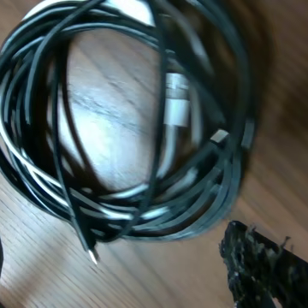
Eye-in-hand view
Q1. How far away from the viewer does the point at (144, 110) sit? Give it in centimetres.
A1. Roughly 15.1 centimetres

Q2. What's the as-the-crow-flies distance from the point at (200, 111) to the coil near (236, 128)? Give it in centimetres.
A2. Roughly 2.0 centimetres

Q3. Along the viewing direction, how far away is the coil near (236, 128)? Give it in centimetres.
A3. Roughly 13.5 centimetres

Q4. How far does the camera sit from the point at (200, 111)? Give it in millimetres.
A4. Roughly 146 millimetres

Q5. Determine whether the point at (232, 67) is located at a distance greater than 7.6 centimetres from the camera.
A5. Yes

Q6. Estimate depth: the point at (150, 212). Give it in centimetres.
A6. Roughly 15.5 centimetres

